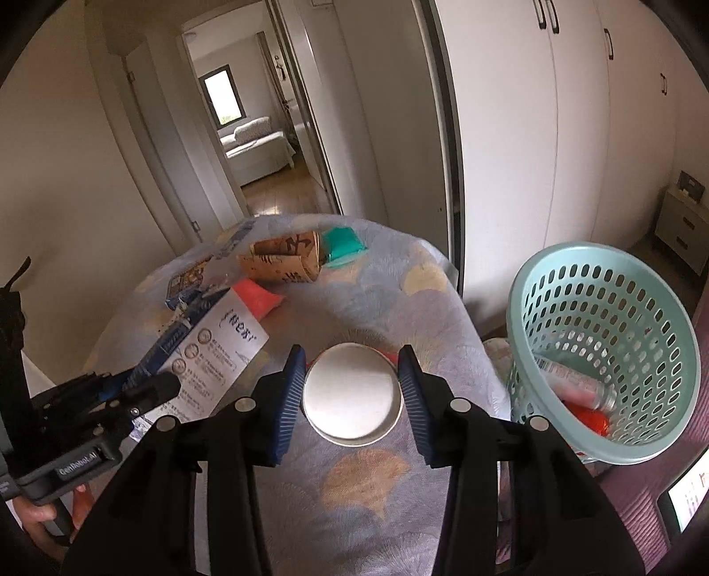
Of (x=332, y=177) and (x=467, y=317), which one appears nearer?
(x=467, y=317)

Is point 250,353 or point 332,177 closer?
point 250,353

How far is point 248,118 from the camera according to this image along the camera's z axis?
12.972 ft

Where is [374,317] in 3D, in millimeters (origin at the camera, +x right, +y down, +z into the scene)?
(17, 26, 236)

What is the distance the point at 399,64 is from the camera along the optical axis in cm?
47.0

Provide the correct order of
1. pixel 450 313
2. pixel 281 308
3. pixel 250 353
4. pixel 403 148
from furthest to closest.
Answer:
1. pixel 403 148
2. pixel 281 308
3. pixel 450 313
4. pixel 250 353

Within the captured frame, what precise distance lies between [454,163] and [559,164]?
14.84 inches

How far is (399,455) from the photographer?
150 millimetres

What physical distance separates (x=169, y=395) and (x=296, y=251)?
0.197 meters

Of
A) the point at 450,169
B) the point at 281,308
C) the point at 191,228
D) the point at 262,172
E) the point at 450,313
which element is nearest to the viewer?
the point at 450,313

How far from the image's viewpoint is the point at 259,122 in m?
3.712

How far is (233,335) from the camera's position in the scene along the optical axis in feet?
0.574

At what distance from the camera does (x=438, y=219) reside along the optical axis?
66.2 cm

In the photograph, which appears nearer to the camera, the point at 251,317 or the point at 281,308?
the point at 251,317

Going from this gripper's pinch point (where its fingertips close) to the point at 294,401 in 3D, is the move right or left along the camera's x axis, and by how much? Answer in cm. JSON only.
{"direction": "left", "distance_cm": 2.2}

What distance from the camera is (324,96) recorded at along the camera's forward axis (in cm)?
80.6

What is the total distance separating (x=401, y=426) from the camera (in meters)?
0.164

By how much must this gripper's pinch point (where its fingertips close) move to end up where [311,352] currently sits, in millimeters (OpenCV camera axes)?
(-37, 19, 95)

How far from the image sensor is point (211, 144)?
1761mm

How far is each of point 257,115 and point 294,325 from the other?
5.080 meters

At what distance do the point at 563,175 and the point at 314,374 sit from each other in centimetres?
85.3

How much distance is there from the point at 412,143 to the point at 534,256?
0.496m

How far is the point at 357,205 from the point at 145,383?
108.9cm

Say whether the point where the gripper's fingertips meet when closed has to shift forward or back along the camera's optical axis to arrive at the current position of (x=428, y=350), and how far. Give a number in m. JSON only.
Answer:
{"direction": "forward", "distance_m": 0.071}

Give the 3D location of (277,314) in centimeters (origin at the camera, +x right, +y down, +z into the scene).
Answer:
(-7.7, 2.7, 26.7)

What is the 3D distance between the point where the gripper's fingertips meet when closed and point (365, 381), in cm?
1.6

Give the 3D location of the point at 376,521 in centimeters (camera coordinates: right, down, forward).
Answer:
(1.4, 14.4, 12.1)
